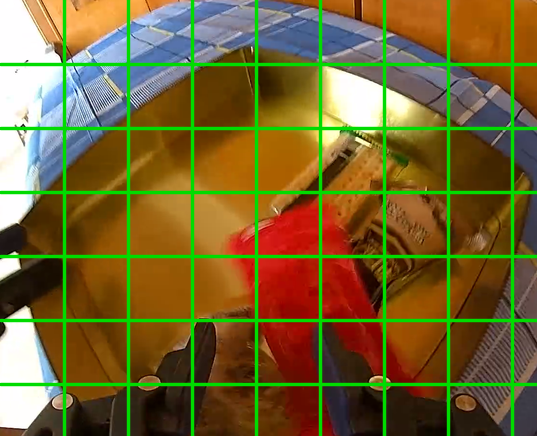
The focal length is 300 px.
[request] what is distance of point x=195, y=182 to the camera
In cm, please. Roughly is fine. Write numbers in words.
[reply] twenty-four centimetres
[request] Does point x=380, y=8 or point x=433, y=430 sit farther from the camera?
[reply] point x=380, y=8
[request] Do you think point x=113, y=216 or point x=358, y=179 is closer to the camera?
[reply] point x=358, y=179
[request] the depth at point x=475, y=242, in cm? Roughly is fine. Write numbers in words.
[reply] seventeen centimetres
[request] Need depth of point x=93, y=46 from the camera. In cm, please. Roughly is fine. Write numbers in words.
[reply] sixty-three centimetres
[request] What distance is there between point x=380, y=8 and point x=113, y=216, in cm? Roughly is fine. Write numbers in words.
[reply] forty-eight centimetres
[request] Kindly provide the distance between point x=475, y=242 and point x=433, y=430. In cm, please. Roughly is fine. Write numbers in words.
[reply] fifteen centimetres
